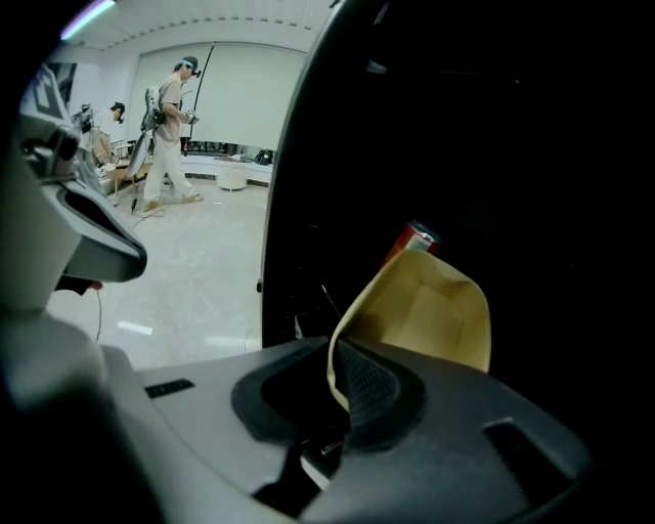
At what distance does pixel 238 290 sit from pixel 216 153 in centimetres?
287.7

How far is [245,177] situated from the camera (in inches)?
81.14

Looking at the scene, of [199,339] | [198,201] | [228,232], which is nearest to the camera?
[199,339]

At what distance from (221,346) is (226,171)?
2.389 metres

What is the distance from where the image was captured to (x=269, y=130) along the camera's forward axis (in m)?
2.072

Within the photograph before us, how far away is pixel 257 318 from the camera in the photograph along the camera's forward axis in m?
0.726

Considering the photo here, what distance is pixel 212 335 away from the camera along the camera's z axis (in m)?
0.568

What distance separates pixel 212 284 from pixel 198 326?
284 mm

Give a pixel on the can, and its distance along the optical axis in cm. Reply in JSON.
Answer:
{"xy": [413, 238], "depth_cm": 19.5}

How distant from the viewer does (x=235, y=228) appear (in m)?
1.288

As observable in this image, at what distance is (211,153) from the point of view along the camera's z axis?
79.77 inches

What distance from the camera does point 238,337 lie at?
2.019 feet

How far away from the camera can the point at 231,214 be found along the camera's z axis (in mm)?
1466

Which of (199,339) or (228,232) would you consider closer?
(199,339)

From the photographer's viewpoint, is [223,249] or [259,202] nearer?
[223,249]

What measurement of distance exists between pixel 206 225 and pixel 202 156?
204.5 centimetres

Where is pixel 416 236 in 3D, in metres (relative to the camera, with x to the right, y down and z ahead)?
(0.115, -0.032, 0.193)

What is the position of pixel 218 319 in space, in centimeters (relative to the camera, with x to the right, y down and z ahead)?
(-55.8, 29.5, 63.8)
